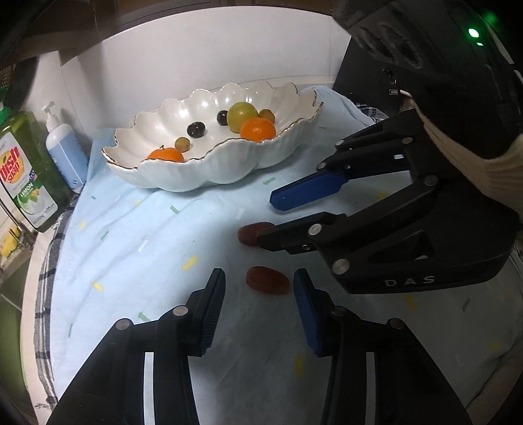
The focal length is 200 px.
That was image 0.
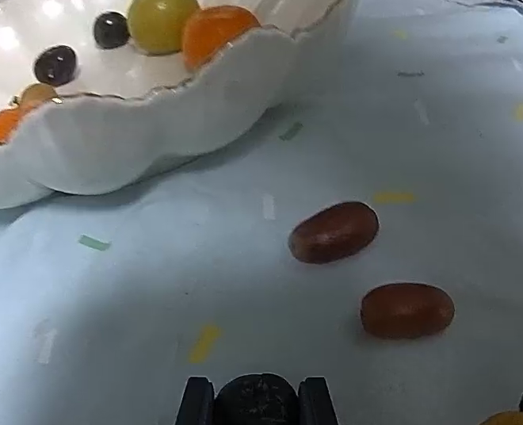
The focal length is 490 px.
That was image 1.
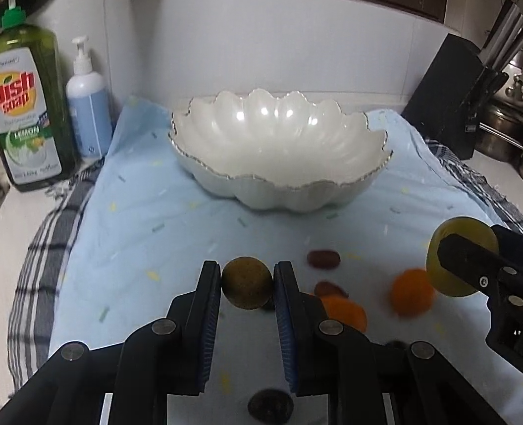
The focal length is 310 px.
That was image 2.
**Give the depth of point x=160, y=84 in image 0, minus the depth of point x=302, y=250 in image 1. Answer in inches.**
4

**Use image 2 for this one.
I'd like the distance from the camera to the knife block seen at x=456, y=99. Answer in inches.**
18

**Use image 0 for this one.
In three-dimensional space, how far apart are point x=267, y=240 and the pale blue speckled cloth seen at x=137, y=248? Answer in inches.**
5

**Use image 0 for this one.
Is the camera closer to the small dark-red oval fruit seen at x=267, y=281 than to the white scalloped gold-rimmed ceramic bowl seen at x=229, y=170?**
yes

